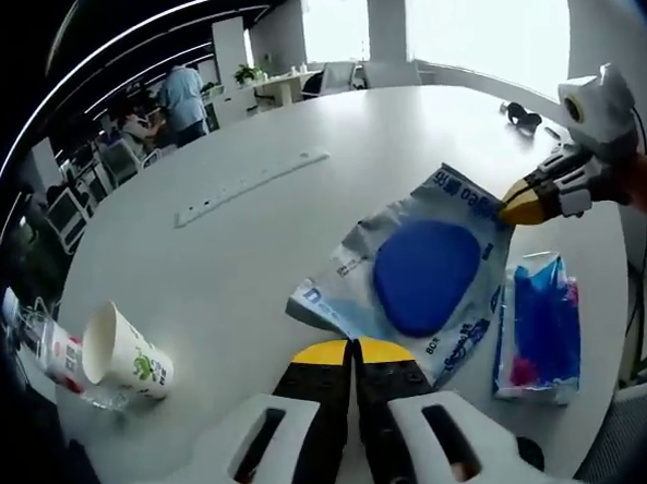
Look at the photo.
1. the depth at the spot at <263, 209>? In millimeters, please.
314 millimeters
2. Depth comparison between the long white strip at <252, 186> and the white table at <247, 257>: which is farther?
The long white strip
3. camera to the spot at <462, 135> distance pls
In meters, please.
0.443 meters
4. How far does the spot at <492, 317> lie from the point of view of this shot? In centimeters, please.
15.7 centimeters
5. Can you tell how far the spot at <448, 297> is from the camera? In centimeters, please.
15.0 centimeters
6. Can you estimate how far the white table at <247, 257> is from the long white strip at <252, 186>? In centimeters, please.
15.9 centimeters
